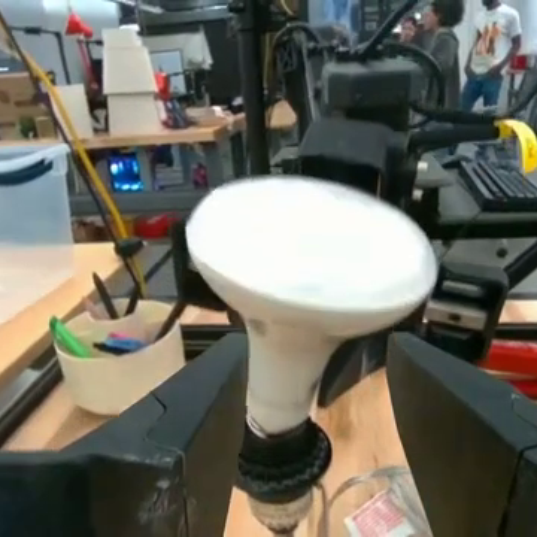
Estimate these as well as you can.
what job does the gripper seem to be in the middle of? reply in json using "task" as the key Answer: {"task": "screwing a light bulb into or out of a socket"}
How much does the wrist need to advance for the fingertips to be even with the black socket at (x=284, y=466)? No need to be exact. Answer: 10cm
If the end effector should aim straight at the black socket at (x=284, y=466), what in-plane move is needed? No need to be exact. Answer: 1cm left, 12cm down
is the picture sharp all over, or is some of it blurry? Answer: some of it is blurry, especially the people and clutter in the background.
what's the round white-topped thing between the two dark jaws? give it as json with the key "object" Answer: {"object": "light bulb"}
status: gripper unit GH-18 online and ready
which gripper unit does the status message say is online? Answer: unit GH-18
